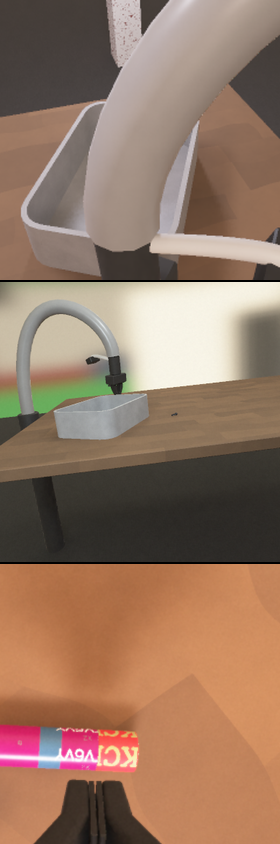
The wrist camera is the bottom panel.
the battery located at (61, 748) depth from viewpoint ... 8.0 in.
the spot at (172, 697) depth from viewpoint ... 8.8 in.
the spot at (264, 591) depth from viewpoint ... 8.5 in.
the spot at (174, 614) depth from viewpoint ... 8.3 in.
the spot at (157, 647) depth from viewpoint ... 8.4 in.
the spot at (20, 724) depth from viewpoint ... 8.4 in.
